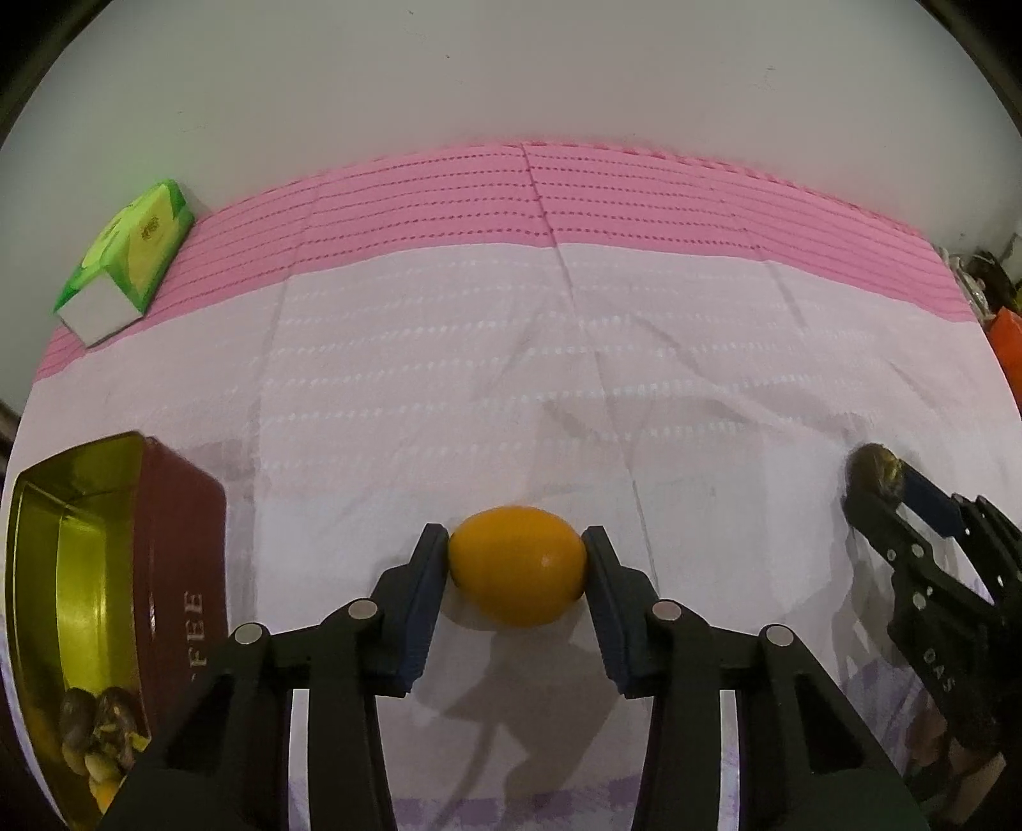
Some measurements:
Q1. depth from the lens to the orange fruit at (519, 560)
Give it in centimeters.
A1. 9.5 centimeters

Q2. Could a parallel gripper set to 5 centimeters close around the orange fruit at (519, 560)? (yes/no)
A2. yes

